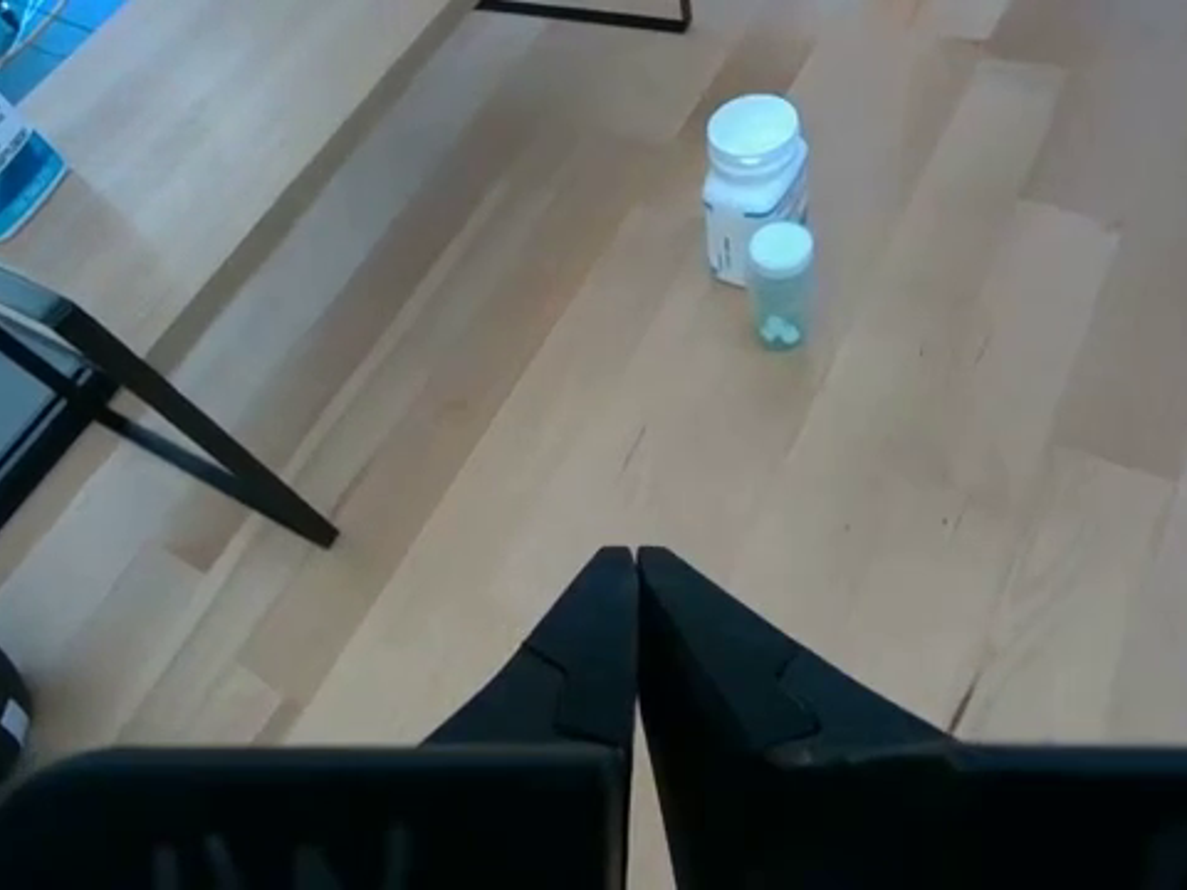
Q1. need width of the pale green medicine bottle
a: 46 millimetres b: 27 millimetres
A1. b

